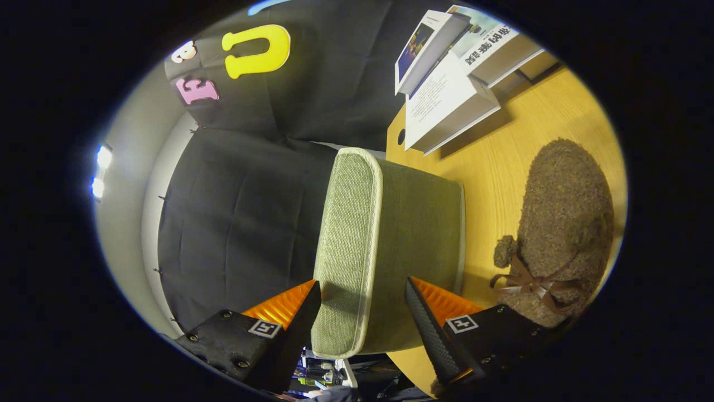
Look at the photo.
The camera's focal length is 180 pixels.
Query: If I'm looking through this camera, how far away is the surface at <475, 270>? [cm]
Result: about 17.4 centimeters
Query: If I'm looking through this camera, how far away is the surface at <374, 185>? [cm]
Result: about 15.7 centimeters
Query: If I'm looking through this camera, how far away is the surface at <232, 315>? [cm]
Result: about 6.2 centimeters
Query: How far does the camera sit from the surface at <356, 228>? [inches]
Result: about 5.9 inches
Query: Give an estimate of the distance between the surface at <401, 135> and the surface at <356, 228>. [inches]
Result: about 19.0 inches
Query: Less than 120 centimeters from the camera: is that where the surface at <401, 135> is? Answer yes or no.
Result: yes
